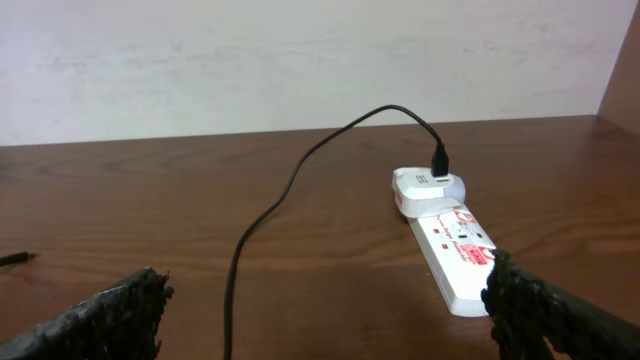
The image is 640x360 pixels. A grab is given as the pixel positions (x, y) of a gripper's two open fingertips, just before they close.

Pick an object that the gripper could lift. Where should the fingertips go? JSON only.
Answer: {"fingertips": [[429, 161], [469, 190]]}

